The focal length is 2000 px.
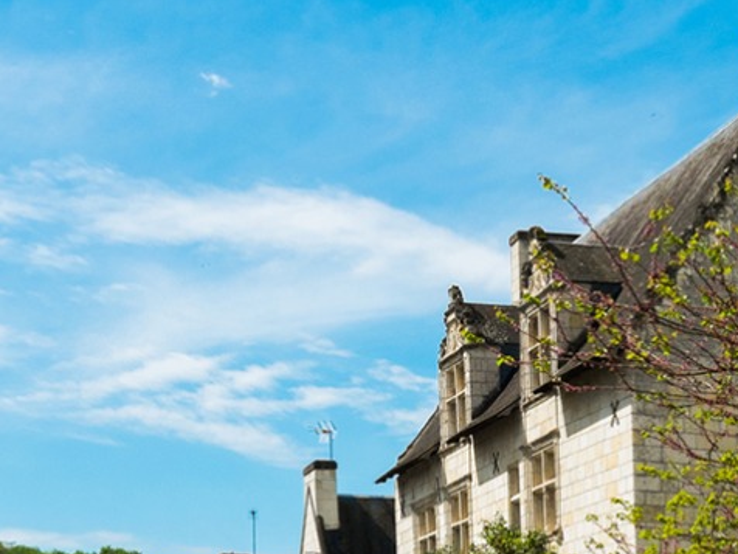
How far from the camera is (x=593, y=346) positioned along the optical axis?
57.9ft

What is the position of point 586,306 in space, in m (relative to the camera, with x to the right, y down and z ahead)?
(1.85, 0.25, 16.89)

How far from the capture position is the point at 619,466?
31457mm

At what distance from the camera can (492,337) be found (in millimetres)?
39353

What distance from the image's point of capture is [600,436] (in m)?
32.5

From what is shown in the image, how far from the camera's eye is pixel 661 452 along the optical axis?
3122cm

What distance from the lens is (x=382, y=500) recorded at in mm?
56347

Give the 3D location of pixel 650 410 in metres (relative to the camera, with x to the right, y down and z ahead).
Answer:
(4.39, 2.08, 30.99)

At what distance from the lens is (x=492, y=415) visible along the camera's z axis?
123 ft

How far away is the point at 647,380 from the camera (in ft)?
105

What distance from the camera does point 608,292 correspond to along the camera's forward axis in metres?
34.5
